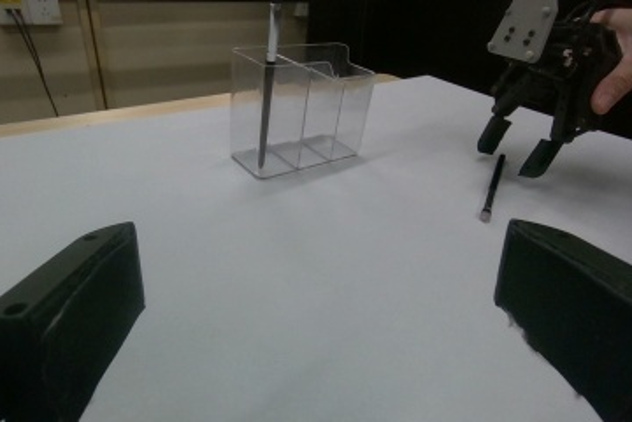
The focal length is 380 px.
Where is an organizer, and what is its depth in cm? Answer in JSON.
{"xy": [320, 99], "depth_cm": 33.2}
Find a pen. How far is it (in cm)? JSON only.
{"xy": [487, 213], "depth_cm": 32.0}
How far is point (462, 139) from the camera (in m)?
0.47
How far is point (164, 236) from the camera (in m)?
0.27
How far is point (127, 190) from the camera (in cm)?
31.3
